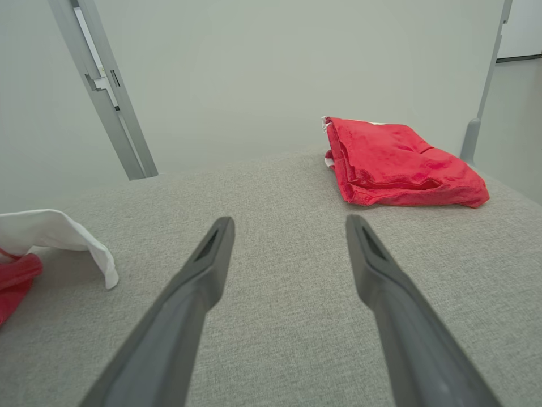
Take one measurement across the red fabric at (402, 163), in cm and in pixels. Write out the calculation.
Real span ≈ 14.6 cm
Edge pixels: (334, 161), (467, 165)
Span in pixels = √((467 − 334)² + (165 − 161)²) = 133 px
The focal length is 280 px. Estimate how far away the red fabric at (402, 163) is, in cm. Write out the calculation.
Distance = focal length × real span ÷ span in pixels = 280 × 14.6 ÷ 133 = 30.7 cm
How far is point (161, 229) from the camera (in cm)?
30.2
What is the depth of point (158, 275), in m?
0.246
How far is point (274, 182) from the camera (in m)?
0.368
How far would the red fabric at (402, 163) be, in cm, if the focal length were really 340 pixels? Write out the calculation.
Distance = focal length × real span ÷ span in pixels = 340 × 14.6 ÷ 133 = 37.3 cm
